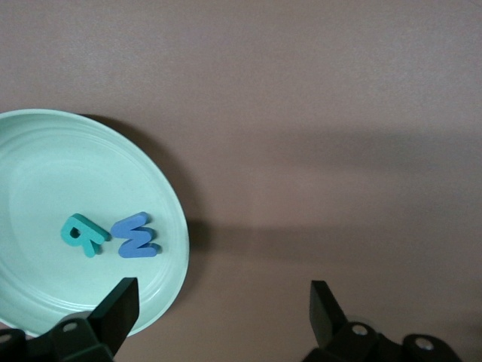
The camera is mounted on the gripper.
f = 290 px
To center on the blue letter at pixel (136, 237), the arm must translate left.
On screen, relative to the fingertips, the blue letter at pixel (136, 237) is higher.
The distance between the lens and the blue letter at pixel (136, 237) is 238 mm.
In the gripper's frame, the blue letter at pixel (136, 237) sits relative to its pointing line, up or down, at 12 mm up.
